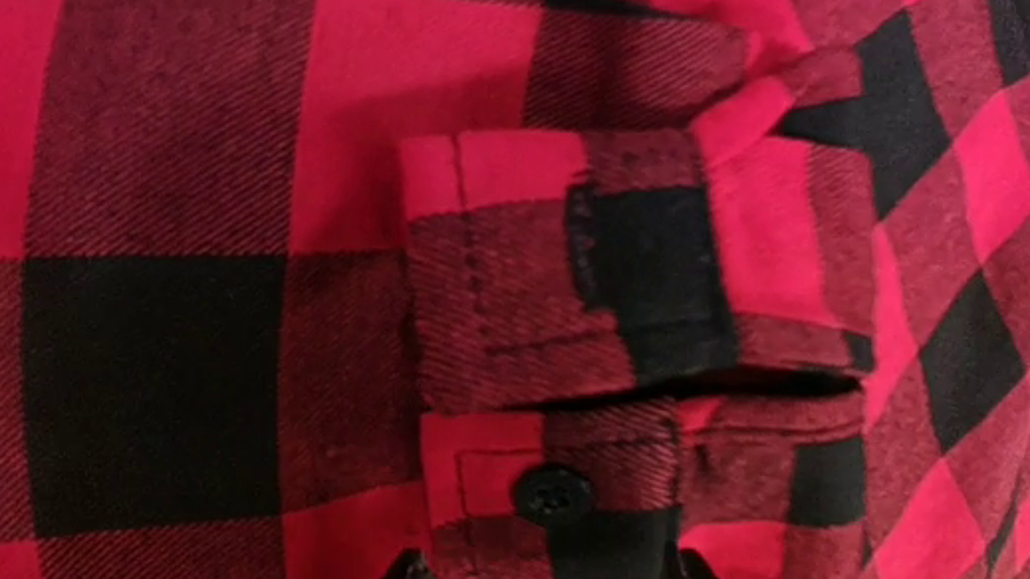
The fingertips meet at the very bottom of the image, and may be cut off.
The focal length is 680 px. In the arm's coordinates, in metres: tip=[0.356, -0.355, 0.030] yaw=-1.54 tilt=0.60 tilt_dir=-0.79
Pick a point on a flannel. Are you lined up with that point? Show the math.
Flannel: pixel (391, 123)
Where the gripper would land if lowered vertically: (527, 554)
Error right in the image ~ -0.019 m
Error up in the image ~ 0.068 m
Image right, in the arm's axes = (cos(yaw), sin(yaw)) = (cos(-1.54), sin(-1.54)) = (0.031, -1.000)
Image up, in the arm's axes = (-sin(yaw), cos(yaw)) = (1.000, 0.031)
Move = error right * image right + error up * image up = -0.019 * (0.031, -1.000) + 0.068 * (1.000, 0.031) = (0.067, 0.021) m
New position = tip + move = (0.356, -0.355) + (0.067, 0.021) = (0.423, -0.334) m
Distance to move = sqrt(0.067**2 + 0.021**2) = 0.070 m
Lined up (within 0.02 m)? 0.070 >= 0.02, so no
